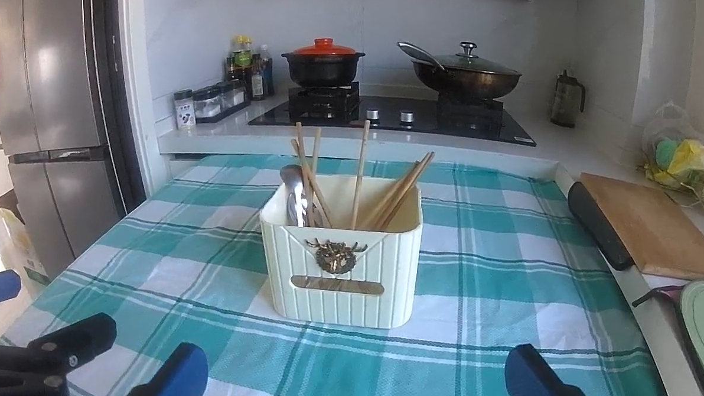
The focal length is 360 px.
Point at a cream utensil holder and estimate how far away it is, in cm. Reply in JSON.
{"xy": [335, 275], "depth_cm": 36.2}
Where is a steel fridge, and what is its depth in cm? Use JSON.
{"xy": [72, 117], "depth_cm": 82.9}
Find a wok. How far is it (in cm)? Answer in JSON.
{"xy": [463, 75], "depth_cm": 83.0}
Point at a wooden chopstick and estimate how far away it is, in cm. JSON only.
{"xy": [368, 123], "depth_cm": 42.1}
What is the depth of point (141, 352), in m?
0.347
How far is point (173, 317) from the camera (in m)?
0.399
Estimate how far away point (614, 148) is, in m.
0.782
